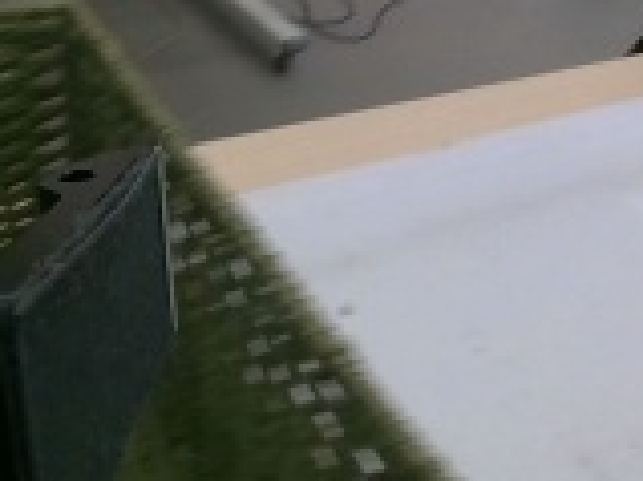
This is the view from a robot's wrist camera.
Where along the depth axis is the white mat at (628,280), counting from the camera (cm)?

41.4 cm

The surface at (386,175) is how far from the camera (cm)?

46.6 cm

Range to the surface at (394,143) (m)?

0.498 m

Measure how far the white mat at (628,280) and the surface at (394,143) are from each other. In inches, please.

6.1 in

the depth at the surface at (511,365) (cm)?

36.7 cm

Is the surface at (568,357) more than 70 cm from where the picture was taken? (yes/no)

No

